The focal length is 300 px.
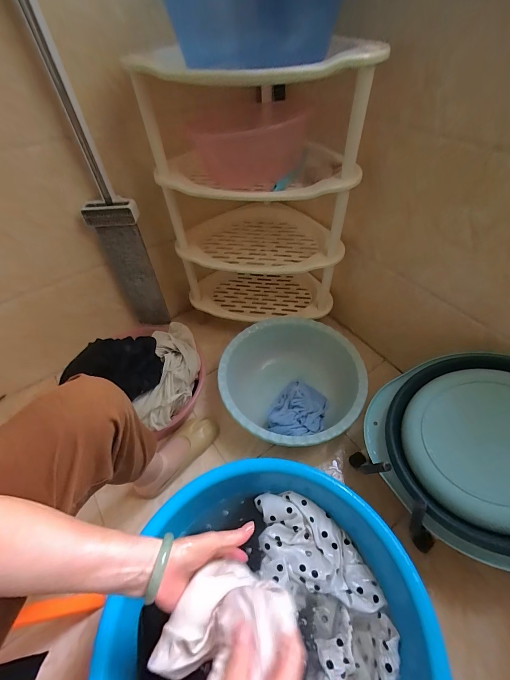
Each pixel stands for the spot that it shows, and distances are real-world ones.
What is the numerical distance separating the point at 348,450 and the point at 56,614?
25.62 inches

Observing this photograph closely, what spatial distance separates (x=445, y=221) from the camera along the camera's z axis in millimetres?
621

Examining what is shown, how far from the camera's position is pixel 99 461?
0.35 m

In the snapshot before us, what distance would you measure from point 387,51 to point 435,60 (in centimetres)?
8.6

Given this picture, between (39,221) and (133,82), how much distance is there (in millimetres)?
351

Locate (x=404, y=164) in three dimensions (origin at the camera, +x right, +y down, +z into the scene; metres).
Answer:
(0.319, -0.375, 0.630)

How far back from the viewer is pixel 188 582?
14.14 inches

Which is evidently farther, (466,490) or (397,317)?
(397,317)

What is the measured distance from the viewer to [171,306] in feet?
3.44

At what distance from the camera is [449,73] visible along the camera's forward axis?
1.635ft

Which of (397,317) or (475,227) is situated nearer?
(475,227)

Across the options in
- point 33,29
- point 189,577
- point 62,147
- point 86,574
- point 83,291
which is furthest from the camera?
point 83,291

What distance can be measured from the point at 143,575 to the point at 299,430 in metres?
0.47

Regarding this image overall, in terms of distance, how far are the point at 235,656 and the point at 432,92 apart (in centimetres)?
84.0

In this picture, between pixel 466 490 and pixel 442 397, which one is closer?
pixel 466 490

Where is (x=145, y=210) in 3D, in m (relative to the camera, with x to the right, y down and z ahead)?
(-0.279, -0.330, 0.756)

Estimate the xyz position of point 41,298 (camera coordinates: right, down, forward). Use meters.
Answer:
(-0.562, -0.110, 0.778)

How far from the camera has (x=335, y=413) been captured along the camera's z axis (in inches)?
33.15

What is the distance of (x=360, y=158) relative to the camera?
64.0 centimetres

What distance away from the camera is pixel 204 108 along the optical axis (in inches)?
23.66

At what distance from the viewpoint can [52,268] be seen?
2.460 feet

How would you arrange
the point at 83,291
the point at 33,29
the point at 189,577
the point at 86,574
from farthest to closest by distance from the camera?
the point at 83,291, the point at 33,29, the point at 189,577, the point at 86,574

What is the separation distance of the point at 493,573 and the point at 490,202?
0.71 m
